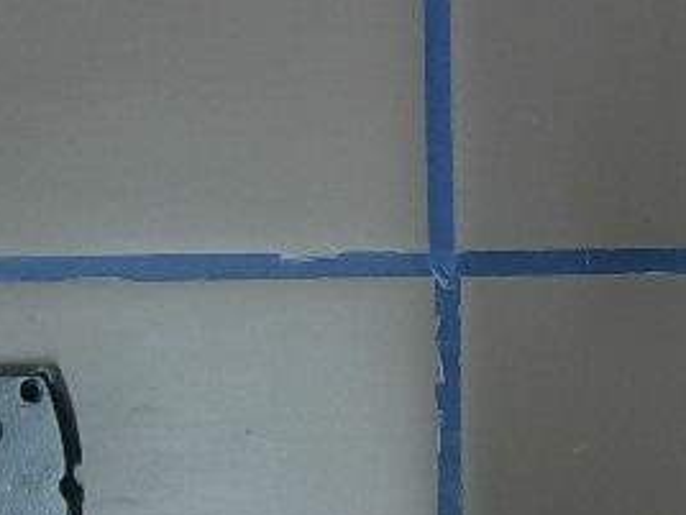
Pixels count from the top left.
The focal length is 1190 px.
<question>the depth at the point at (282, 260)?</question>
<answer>465 mm</answer>
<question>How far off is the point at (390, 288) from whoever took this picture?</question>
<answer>462 mm</answer>
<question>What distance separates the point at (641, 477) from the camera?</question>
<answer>458 mm</answer>
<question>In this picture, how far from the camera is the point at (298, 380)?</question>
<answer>467 mm</answer>
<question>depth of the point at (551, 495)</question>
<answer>462 mm</answer>
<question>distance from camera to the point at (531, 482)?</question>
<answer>462 mm</answer>
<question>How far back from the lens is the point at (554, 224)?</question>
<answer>456 mm</answer>
